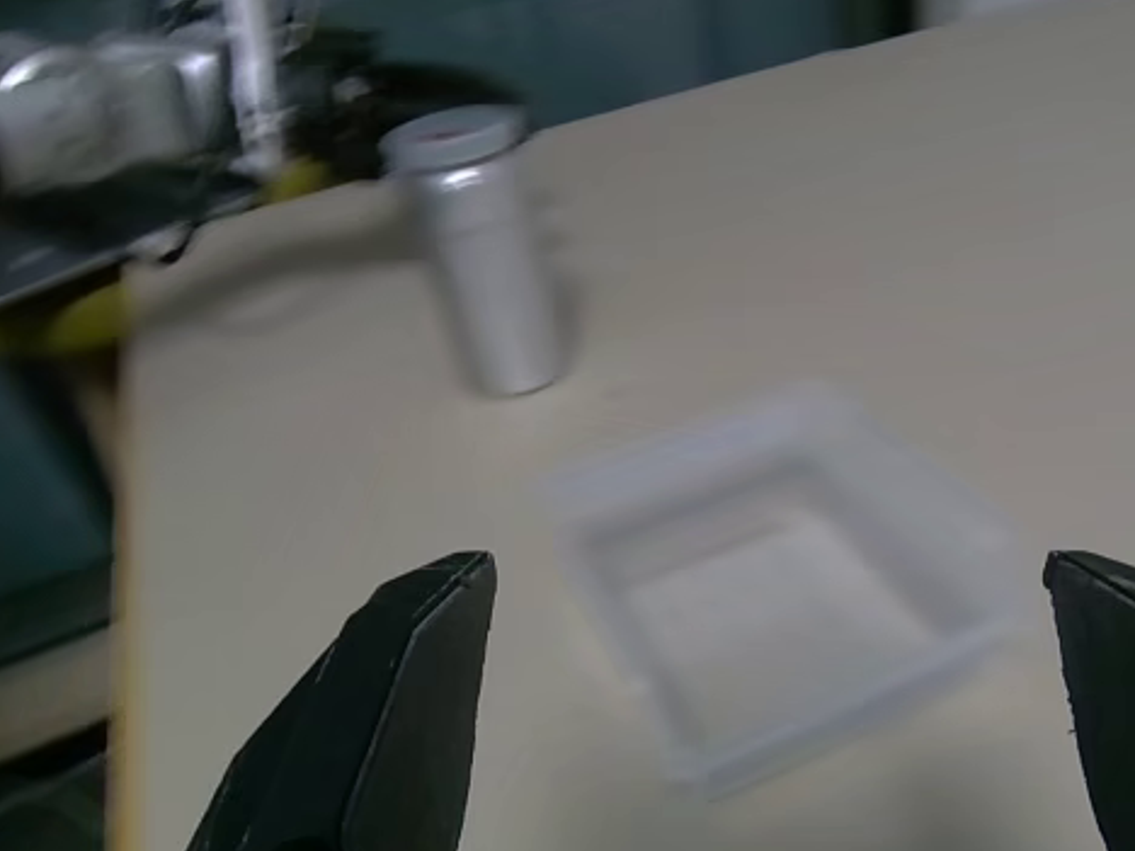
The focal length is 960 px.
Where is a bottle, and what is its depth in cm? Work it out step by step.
Location: (486, 250)
Edges: (450, 109), (507, 397)
Size in pixels = √((507 - 450)² + (397 - 109)²) = 294 px
Real size ≈ 11.8 cm
Depth = focal length · real size / size in pixels = 960 · 11.8 / 294 = 38.5 cm
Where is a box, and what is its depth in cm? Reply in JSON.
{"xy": [770, 580], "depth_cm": 29.3}
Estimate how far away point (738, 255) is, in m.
0.519
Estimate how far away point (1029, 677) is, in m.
0.246
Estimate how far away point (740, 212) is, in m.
0.578
